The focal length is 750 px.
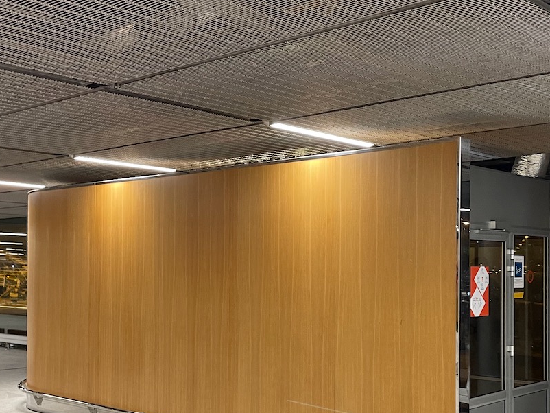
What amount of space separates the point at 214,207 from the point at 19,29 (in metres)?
3.85

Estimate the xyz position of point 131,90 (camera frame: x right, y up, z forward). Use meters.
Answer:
(-0.96, 0.78, 5.26)

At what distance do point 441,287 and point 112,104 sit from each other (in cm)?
284

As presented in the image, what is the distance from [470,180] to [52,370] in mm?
5952

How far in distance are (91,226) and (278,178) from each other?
316 centimetres

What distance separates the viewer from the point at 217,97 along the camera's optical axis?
17.8 feet

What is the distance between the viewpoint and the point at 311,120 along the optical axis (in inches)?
246

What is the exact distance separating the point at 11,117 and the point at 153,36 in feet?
8.62

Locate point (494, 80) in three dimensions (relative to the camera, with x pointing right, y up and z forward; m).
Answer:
(1.41, 0.80, 4.81)

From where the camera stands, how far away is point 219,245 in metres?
7.64

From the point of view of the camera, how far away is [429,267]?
5.88m

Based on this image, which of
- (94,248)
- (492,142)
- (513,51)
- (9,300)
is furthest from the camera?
(9,300)

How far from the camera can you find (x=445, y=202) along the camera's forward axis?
579cm

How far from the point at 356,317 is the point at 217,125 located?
2.00m

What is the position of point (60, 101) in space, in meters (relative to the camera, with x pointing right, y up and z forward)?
(-1.53, 0.74, 5.61)

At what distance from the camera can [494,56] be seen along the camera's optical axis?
14.1 feet

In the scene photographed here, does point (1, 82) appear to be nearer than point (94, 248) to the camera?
Yes

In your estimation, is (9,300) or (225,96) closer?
(225,96)

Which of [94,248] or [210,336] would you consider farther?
[94,248]

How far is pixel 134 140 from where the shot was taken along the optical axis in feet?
23.8

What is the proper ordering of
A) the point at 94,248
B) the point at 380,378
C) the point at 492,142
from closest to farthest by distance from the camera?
the point at 380,378 < the point at 492,142 < the point at 94,248

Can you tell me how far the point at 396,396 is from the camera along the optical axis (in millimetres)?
5967

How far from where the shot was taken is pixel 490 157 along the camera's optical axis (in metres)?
8.23
